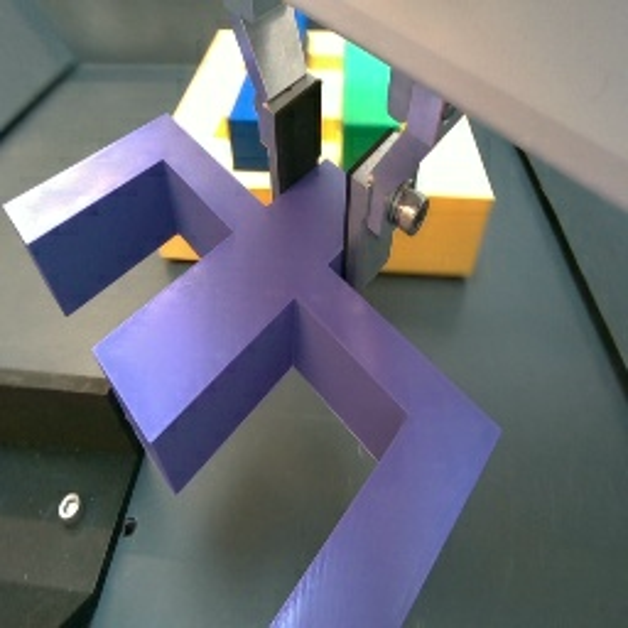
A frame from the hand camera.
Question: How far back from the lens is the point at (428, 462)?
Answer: 3.9 in.

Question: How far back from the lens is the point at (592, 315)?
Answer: 10.2 in.

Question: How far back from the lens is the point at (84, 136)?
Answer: 15.9 in.

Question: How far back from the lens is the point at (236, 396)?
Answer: 4.7 in.

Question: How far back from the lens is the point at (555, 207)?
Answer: 12.0 in.

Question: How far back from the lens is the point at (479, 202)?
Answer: 9.5 in.

